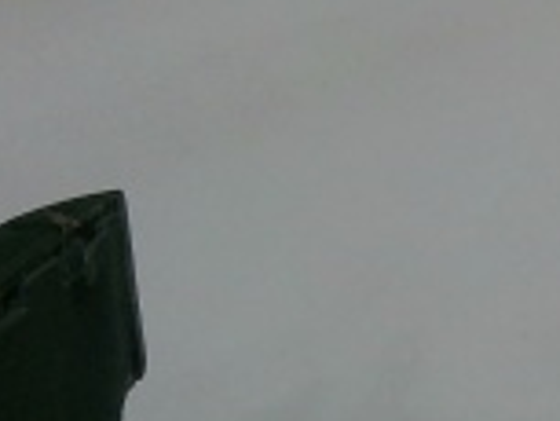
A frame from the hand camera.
For the point at <31, 137> and the point at <298, 386>, whose distance to the camera is larger? Answer in JSON. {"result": "point at <31, 137>"}
Does the point at <71, 20> or the point at <298, 323> sit farther from the camera? Answer in JSON. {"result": "point at <71, 20>"}
Of the point at <382, 192> and the point at <96, 250>, which sits deeper in the scene? Answer in JSON. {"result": "point at <382, 192>"}
What's the camera's distance to the point at <495, 261> in cm? A rough figure will do. Answer in JSON. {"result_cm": 22}
Next, the distance between the point at <31, 137> and the point at <71, 20>. Report lengths in cm. A rough figure will do. Answer in JSON. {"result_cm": 8}
I'd like to know the distance between the point at <96, 250> and the point at <298, 386>. Report lengths in cm. A rough figure will do. Answer in JSON. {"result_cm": 13}
